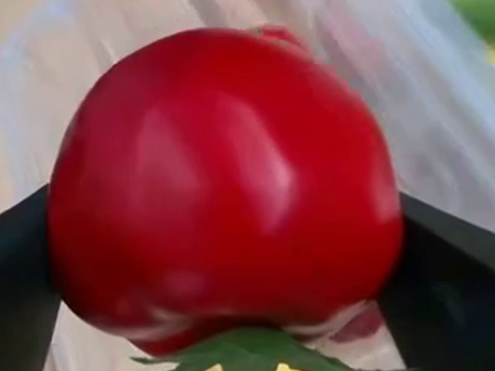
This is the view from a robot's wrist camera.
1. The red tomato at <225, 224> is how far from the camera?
Looks like 0.069 m.
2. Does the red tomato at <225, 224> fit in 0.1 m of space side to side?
yes
